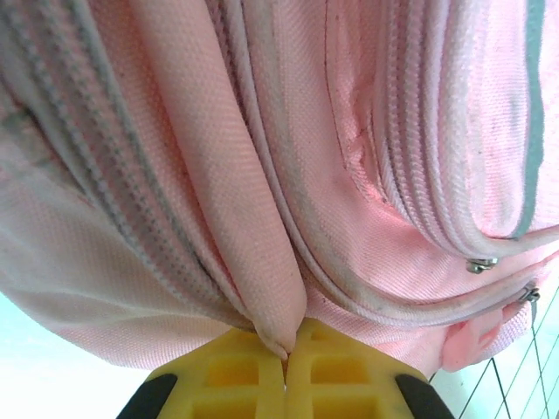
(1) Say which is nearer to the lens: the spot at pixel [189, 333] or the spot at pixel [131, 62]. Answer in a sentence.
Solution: Between the spot at pixel [189, 333] and the spot at pixel [131, 62], the one that comes first in depth is the spot at pixel [131, 62].
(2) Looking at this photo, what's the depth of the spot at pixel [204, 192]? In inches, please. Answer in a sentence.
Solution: The spot at pixel [204, 192] is at a depth of 2.7 in.
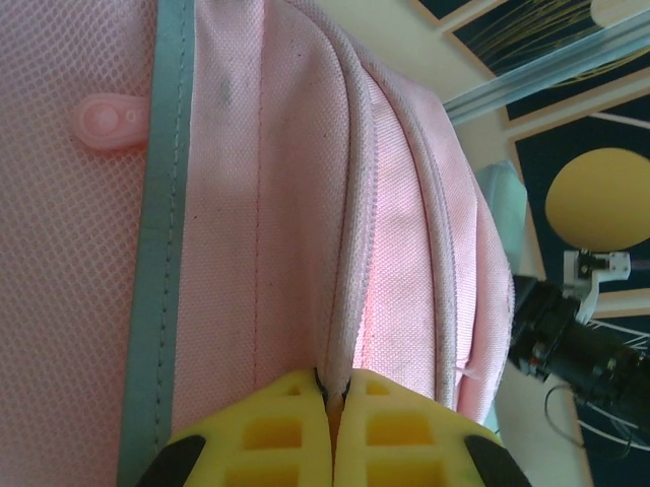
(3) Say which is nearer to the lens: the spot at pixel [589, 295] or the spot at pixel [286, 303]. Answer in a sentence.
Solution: Between the spot at pixel [589, 295] and the spot at pixel [286, 303], the one that comes first in depth is the spot at pixel [286, 303].
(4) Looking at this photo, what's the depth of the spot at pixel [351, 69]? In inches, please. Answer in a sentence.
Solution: The spot at pixel [351, 69] is at a depth of 3.9 in.
